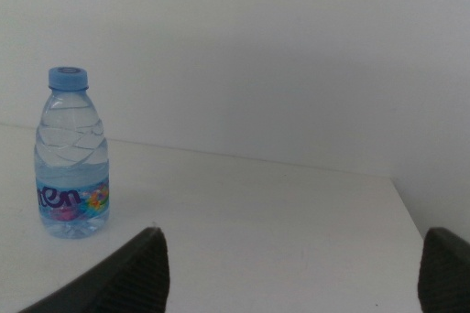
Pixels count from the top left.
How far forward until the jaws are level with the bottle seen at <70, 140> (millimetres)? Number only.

255

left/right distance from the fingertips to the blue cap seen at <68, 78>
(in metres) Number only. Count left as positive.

0.187

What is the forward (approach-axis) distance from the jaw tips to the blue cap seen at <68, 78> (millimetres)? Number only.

263

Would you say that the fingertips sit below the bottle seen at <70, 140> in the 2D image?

yes

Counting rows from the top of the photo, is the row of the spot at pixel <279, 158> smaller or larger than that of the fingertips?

smaller

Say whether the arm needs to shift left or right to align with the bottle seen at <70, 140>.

left

